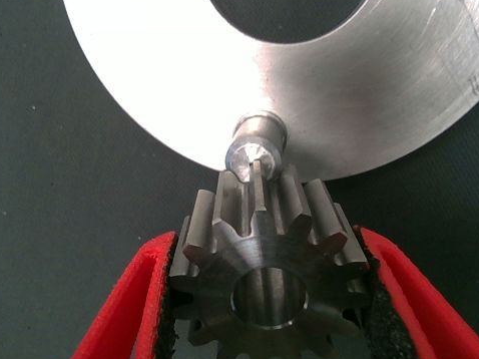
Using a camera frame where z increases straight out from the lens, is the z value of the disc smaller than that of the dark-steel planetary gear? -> no
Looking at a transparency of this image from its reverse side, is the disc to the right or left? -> left
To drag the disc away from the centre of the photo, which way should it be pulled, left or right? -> right
